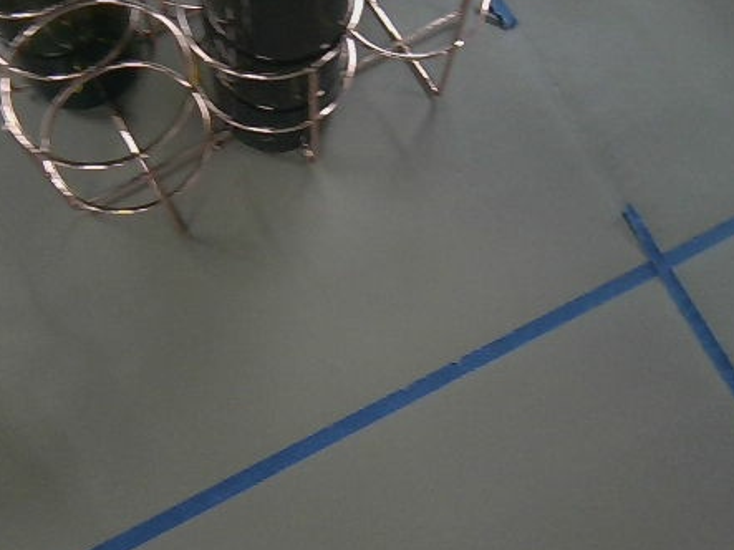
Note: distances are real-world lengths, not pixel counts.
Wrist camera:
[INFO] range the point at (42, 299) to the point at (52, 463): 9.5 cm.
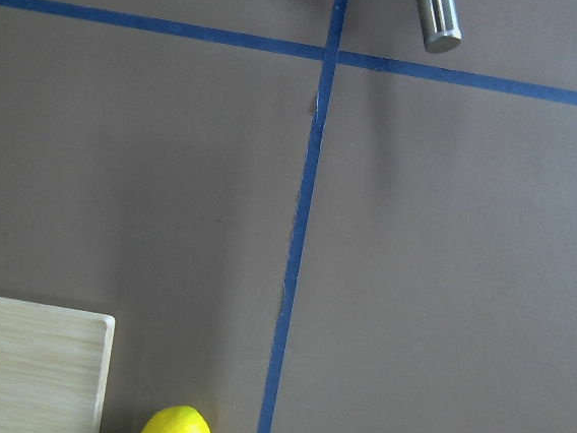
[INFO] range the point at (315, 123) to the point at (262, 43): 7.4 cm.
